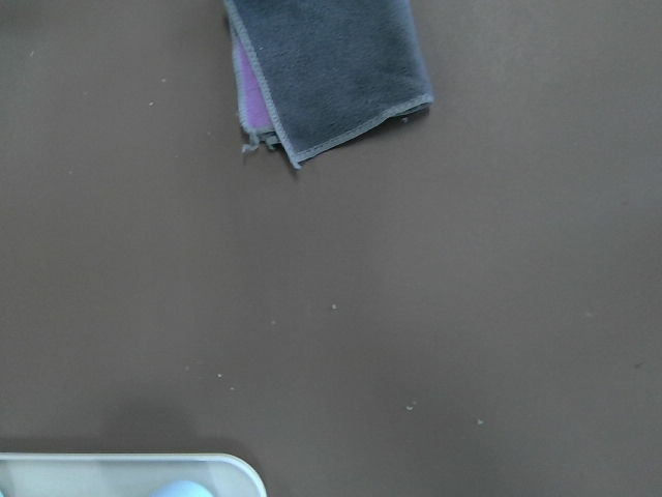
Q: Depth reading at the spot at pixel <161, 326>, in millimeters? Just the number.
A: 350
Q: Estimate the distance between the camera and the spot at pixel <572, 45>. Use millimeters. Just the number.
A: 312
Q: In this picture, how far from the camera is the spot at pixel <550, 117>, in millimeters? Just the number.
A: 313
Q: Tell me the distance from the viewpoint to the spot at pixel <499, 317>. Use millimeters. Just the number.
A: 315
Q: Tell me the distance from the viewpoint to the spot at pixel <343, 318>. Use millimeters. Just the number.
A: 330
